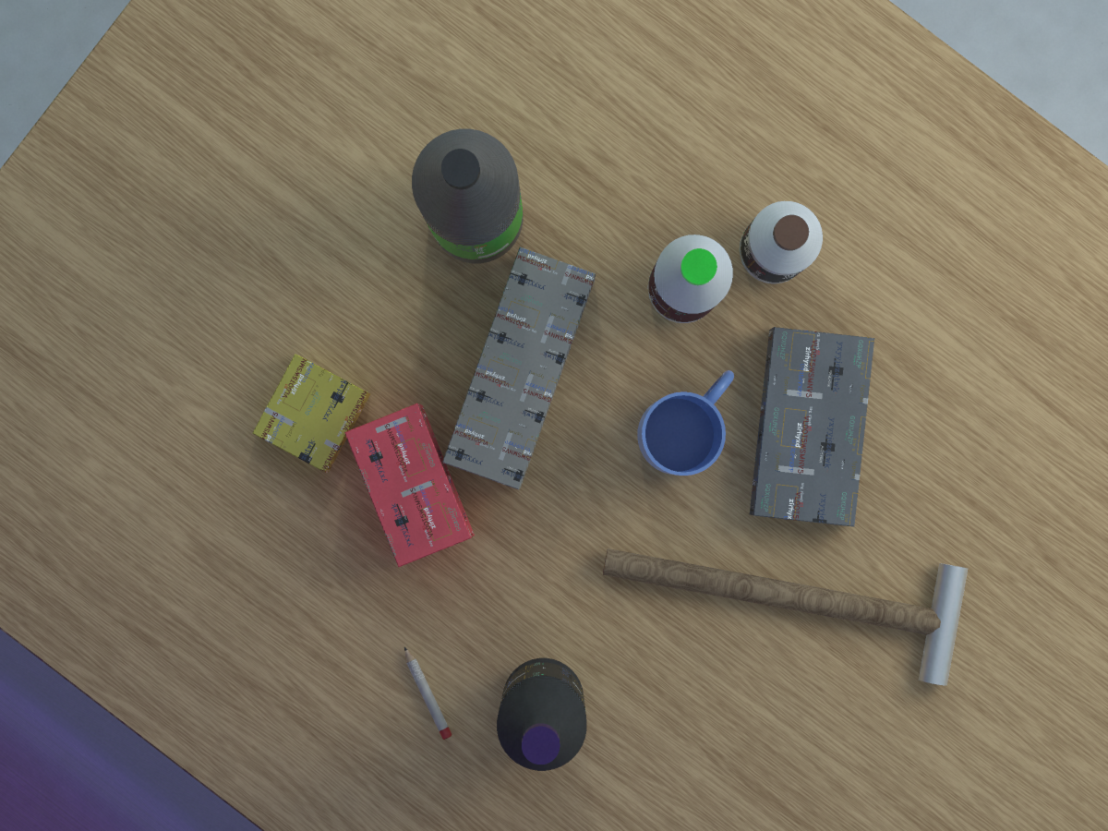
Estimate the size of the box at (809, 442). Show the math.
Actual size ~ 17.3 cm
Edges: (801, 520), (822, 332)
Apparent size = sqrt((822 - 801)**2 + (520 - 332)**2) = 189 px
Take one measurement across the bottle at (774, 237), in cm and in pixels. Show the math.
Actual size ~ 6.3 cm
Edges: (755, 217), (805, 268)
Apparent size = sqrt((805 - 755)**2 + (268 - 217)**2) = 71 px
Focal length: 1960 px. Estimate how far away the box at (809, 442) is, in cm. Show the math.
Distance = focal length * actual size / apparent size = 1960 * 17.3 / 189 = 179.4 cm
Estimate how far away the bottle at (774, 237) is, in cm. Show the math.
Distance = focal length * actual size / apparent size = 1960 * 6.3 / 71 = 173.9 cm
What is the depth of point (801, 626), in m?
1.84
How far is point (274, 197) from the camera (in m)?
1.85
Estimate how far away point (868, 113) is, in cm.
184.7
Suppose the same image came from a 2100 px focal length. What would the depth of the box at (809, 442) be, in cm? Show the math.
Distance = focal length * actual size / apparent size = 2100 * 17.3 / 189 = 192.2 cm
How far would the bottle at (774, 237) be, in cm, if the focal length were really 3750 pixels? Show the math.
Distance = focal length * actual size / apparent size = 3750 * 6.3 / 71 = 332.7 cm
